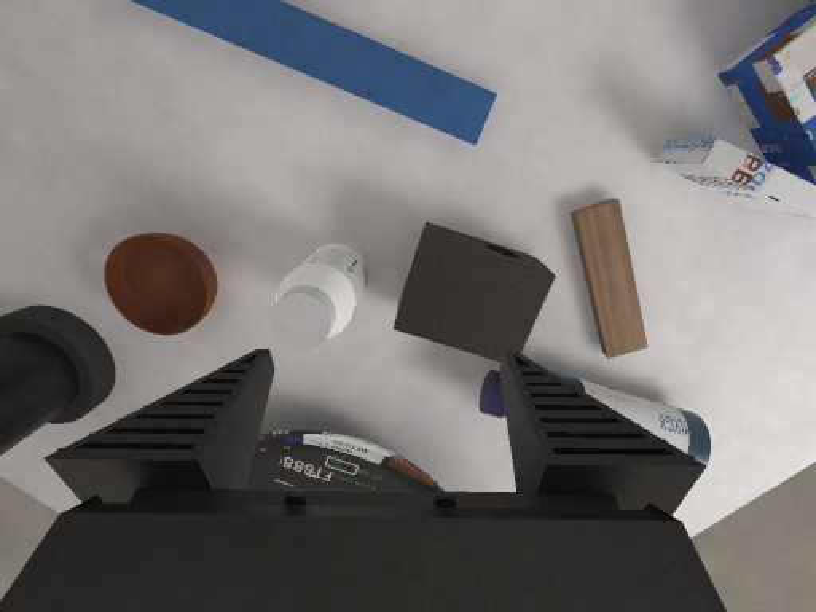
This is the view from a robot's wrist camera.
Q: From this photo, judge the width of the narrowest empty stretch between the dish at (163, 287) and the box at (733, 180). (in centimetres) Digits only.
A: 28.9
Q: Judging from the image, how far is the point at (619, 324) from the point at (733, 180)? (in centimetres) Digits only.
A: 10.4
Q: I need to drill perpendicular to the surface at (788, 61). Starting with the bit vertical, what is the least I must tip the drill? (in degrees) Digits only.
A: 0
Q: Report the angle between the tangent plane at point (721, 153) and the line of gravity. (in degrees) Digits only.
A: 89
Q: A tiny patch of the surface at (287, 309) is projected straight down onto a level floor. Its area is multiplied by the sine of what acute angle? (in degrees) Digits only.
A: 90
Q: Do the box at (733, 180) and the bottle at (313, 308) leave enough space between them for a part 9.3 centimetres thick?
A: Yes
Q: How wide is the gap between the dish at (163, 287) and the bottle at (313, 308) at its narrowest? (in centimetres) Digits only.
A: 6.0
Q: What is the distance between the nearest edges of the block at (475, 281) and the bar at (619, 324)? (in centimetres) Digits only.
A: 2.7
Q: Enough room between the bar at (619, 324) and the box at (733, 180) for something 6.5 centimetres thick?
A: No
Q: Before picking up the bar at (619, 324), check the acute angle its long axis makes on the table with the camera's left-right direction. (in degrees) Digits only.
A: 70
